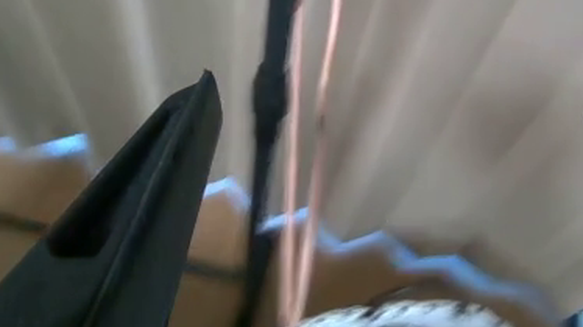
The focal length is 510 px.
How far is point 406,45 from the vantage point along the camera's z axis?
684 mm

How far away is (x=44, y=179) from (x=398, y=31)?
87.5cm

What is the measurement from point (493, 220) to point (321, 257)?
0.394 metres

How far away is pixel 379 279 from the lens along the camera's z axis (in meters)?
1.156

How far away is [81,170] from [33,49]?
1.206 ft

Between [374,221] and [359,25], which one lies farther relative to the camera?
[374,221]

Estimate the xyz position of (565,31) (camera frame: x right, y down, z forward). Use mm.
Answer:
(352, -169, 601)

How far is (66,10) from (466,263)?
0.969 meters

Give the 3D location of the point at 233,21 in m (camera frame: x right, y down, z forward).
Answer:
(-0.079, -0.198, 0.713)

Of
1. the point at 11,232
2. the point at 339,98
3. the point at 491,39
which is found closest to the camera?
the point at 491,39

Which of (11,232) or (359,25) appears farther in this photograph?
(11,232)

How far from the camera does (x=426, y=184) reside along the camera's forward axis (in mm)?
1025

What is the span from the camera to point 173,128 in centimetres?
17.8

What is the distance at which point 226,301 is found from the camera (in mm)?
1105

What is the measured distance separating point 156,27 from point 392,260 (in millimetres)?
728

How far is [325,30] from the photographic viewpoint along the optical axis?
69.6cm

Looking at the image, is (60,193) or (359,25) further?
(60,193)

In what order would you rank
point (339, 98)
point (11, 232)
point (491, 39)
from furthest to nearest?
point (11, 232) > point (339, 98) > point (491, 39)

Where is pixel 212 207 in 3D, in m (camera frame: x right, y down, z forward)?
(-0.172, 0.098, 1.206)

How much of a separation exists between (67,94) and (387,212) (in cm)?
69.2

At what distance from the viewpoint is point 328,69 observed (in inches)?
29.62

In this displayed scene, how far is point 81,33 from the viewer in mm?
834

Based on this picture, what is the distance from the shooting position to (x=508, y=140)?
83.8 centimetres
